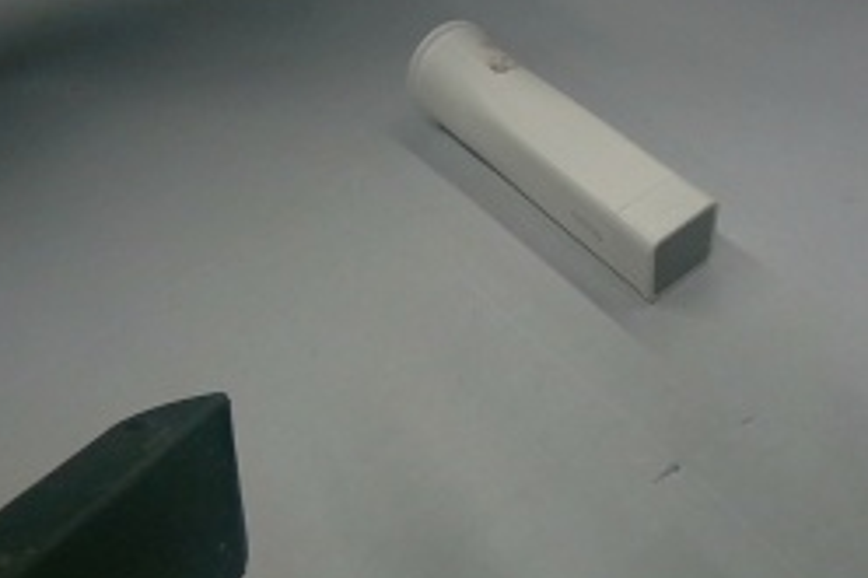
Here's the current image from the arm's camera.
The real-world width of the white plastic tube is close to 0.023m.
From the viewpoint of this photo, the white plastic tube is 0.158m away.
